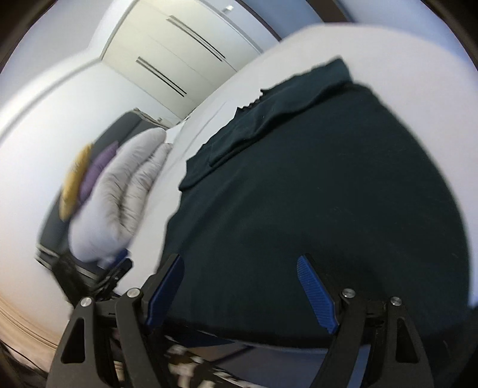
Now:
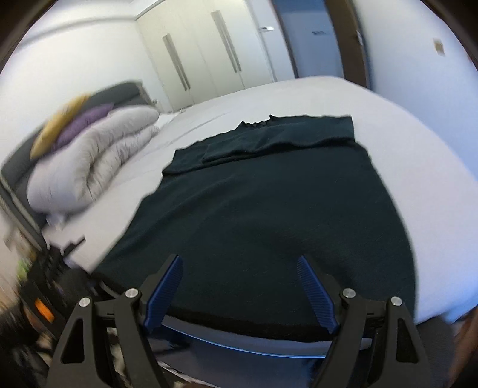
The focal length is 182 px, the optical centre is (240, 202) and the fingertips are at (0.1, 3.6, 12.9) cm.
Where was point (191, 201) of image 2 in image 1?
[205, 213]
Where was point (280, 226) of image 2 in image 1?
[289, 220]
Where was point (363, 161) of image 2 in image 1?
[369, 102]
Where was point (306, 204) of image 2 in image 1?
[316, 183]
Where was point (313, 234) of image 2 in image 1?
[326, 222]
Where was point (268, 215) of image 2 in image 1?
[276, 209]
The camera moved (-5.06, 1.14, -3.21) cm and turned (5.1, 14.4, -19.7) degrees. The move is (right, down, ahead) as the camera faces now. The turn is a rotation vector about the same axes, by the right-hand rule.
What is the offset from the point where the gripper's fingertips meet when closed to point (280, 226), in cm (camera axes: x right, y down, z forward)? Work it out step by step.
In image 1: (289, 220)
Lens distortion: small
With the camera's turn undone = (289, 220) rotated by (-5.1, -14.4, 19.7) degrees = (232, 243)
Shift in x = 232 - 280 = -48 px
Pixels from centre = 232 - 240 = -8 px
Depth = (focal length × move right - pixels from centre × move ahead) / shift = (182 × (-5.06) - (-8) × (-3.21)) / (-48) = (-920.92 - 25.68) / (-48) = -946.6 / (-48) = 19.7 cm
Right of the camera = (x - centre x) × depth / focal length = (280 - 240) × 19.7 / 182 = 4.3 cm
Down from the camera = (y - centre y) × depth / focal length = (226 - 202) × 19.7 / 182 = 2.6 cm
From the fingertips = (right, down, depth) - fingertips = (4.3, 2.6, 19.7) - (0.1, 3.6, 12.9) = (4.2, -1.0, 6.8) cm
Would the fingertips close on that exact spot? no
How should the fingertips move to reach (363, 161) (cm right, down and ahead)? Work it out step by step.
In image 1: (369, 102)
Lens distortion: too large to triangulate
Depth ≈ 22.6 cm
Right of the camera ≈ 18.8 cm
Down from the camera ≈ -6.1 cm
From the fingertips = (right, down, depth) - fingertips = (18.8, -6.1, 22.6) - (0.1, 3.6, 12.9) = (18.7, -9.7, 9.7) cm
Would the fingertips close on that exact spot? no
